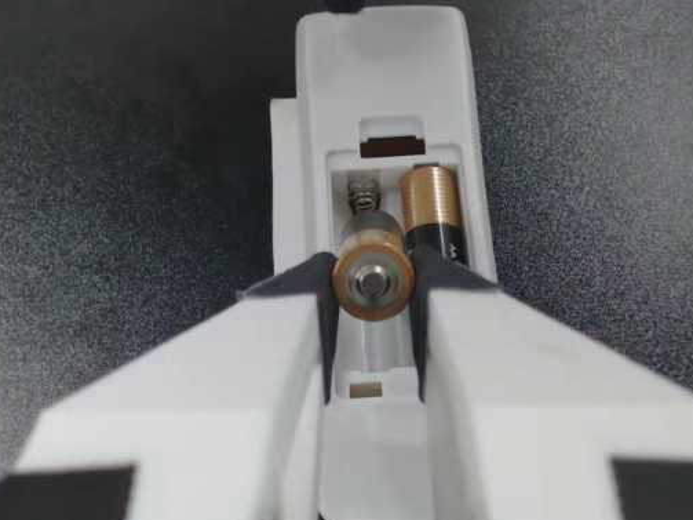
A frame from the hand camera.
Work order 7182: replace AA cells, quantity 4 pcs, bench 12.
Operator: Which one is closer to the lens, the point at [375, 442] or the point at [258, 117], in this image?
Robot: The point at [375, 442] is closer to the camera.
Operator: I need to know which of the point at [99, 76] and the seated battery at [433, 214] is farther from the camera.
Robot: The point at [99, 76] is the more distant one.
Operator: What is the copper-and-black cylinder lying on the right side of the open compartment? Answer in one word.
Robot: Battery
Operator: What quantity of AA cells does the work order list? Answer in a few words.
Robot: 4 pcs
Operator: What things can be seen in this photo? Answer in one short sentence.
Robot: A white remote with an open compartment, two batteries, a metal spring and a gripper's two fingers on a dark speckled surface.
Operator: Please compute the straight-line distance between the seated battery at [433, 214] and the spring at [361, 197].
Robot: Around 0.8 inches, point to point.
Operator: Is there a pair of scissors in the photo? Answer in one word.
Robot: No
Operator: Could you estimate how far the spring at [361, 197] is from the camera?
Robot: It's roughly 8.7 inches from the lens.
